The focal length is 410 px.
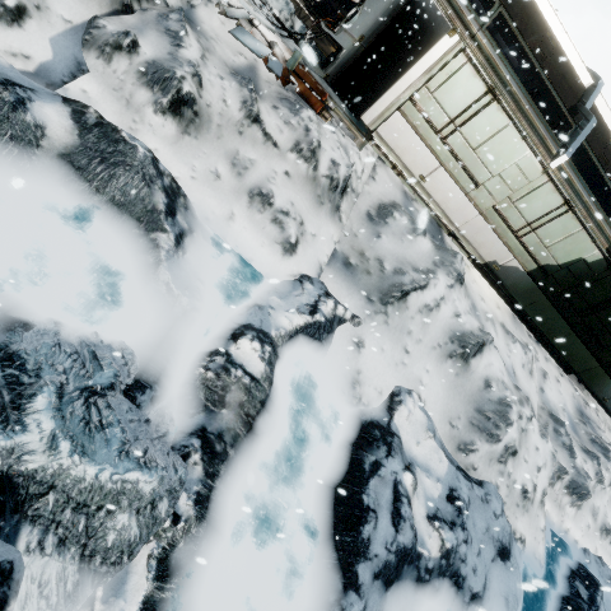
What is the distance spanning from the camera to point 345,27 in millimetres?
8969

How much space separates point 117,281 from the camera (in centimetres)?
518

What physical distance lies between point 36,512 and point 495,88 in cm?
1131

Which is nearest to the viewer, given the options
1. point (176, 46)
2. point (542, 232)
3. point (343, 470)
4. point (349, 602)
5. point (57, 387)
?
point (57, 387)

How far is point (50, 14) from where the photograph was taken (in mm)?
5721

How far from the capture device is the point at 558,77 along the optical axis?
11.0 metres

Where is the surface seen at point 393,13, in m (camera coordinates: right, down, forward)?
(1.91, -6.29, 8.97)

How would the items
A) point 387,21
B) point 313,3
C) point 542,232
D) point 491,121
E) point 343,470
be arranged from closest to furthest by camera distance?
point 343,470 < point 387,21 < point 491,121 < point 542,232 < point 313,3

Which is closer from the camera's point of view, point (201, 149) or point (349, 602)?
point (349, 602)

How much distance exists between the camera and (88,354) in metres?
4.11

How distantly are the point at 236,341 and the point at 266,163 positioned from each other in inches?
140

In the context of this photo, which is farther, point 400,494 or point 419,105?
point 419,105

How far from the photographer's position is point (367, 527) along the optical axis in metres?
5.41

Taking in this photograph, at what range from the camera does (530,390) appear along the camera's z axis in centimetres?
1154

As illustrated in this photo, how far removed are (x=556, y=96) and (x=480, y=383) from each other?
289 inches

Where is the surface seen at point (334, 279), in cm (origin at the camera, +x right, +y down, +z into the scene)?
(56, -50, 805)

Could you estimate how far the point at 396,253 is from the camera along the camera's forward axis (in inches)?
362

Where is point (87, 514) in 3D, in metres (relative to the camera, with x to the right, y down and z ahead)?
(-1.85, 1.78, 3.40)

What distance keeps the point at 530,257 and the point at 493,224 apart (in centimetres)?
157

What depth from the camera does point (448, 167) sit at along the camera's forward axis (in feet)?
35.2

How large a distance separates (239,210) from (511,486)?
8.15 meters

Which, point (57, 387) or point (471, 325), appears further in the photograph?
point (471, 325)

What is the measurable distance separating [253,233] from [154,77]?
8.96 feet
